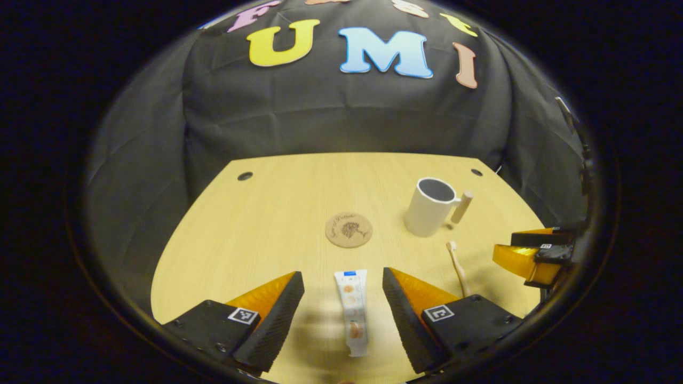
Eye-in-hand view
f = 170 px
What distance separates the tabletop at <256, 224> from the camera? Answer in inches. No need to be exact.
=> 14 inches
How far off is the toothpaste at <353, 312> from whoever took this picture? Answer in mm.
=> 196 millimetres
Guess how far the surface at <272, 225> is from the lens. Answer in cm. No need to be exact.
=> 35 centimetres
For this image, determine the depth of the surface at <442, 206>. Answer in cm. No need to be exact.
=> 26 centimetres
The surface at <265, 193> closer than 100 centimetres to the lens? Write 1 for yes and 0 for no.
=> 1
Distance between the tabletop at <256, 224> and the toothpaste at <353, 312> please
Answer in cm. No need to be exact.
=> 29 centimetres
